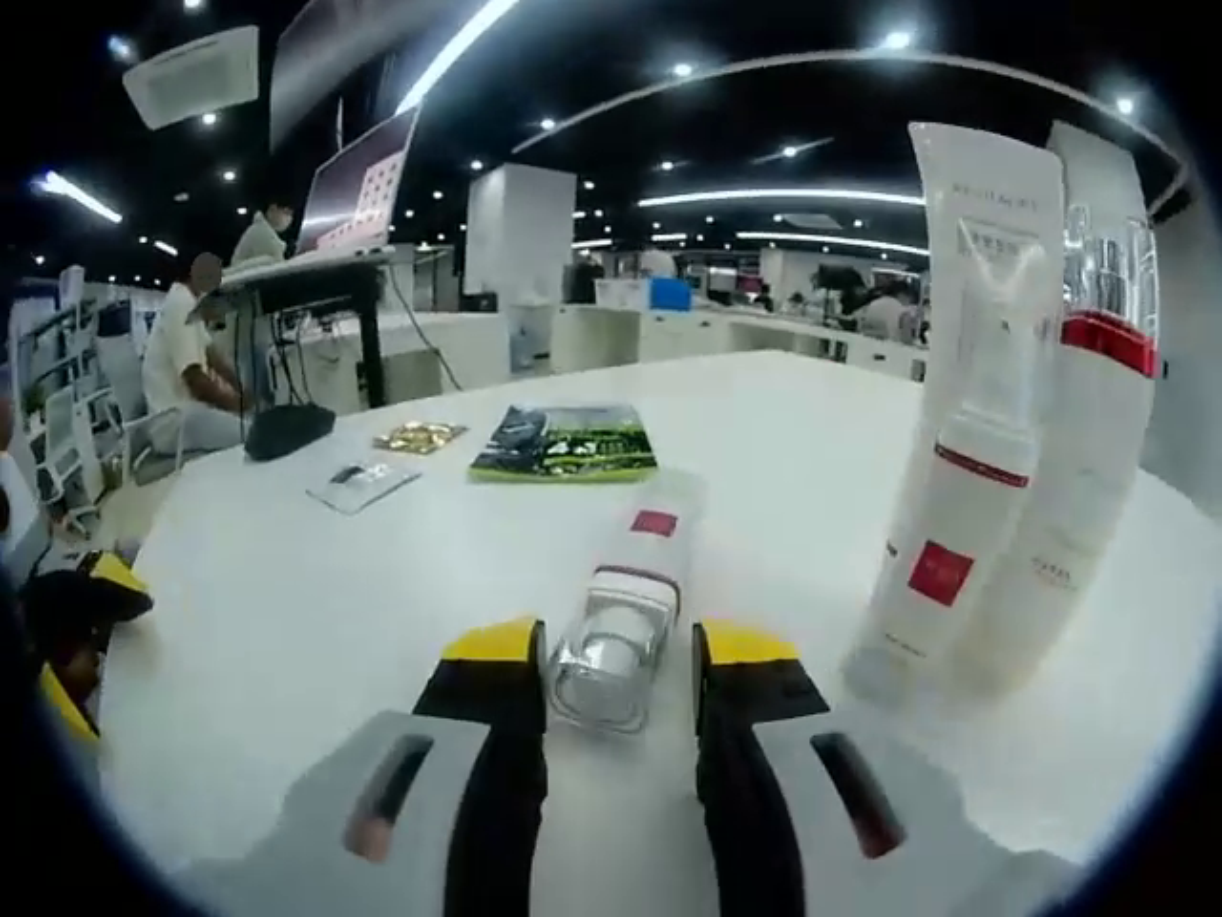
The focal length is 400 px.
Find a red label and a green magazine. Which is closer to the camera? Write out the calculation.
Red label: pixel (655, 522), depth: about 14.4 cm
Green magazine: pixel (564, 440), depth: about 29.1 cm
Compare the depths: 14.4 < 29.1
Closer: red label
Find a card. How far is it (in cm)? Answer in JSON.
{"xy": [359, 484], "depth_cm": 22.3}
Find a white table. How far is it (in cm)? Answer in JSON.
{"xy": [344, 612], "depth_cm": 12.6}
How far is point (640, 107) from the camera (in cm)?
272.0
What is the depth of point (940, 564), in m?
0.074
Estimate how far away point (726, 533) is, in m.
0.207
